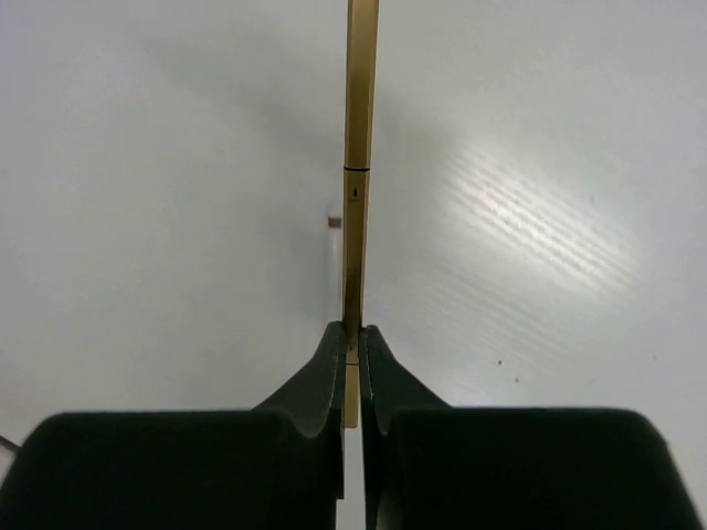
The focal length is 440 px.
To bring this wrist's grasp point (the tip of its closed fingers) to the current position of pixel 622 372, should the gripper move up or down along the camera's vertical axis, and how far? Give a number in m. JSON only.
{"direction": "down", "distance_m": 0.035}

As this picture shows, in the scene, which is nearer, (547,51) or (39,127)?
(547,51)

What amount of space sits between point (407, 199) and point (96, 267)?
0.644 ft

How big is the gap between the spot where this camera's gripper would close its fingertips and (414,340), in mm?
109

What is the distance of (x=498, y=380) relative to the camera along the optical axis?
0.819ft

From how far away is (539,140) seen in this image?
21.7cm

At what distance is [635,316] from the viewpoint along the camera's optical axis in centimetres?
23.1

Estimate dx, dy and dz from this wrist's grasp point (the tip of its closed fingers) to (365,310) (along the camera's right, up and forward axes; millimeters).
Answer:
(5, -2, 102)

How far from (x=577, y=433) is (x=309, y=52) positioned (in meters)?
0.231

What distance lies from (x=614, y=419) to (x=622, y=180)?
22.1 centimetres

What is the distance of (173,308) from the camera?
0.879 feet

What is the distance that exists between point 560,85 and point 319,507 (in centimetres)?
22.0

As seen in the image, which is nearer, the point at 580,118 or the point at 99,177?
the point at 580,118

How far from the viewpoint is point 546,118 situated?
21.5cm

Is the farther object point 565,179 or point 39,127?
point 39,127

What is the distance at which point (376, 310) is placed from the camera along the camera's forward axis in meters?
0.250

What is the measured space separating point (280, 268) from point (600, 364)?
18.8 centimetres

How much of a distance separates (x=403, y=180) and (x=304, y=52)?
0.084 m

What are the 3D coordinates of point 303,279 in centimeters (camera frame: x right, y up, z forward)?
(-3.4, -0.5, 25.2)

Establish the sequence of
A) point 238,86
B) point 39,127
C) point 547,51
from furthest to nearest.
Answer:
point 39,127
point 238,86
point 547,51

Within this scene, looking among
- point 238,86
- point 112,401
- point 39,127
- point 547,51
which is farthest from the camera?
point 112,401

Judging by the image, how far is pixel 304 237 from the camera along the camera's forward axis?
246 mm

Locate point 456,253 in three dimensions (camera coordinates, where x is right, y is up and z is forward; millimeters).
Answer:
(52, 9, 236)

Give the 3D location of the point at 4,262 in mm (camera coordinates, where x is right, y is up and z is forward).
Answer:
(-230, 5, 277)

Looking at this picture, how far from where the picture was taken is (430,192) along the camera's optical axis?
0.757ft

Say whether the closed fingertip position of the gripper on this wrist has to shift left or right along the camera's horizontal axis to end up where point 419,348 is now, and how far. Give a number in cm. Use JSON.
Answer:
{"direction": "right", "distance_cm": 3.6}

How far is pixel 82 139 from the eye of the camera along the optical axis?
0.251m
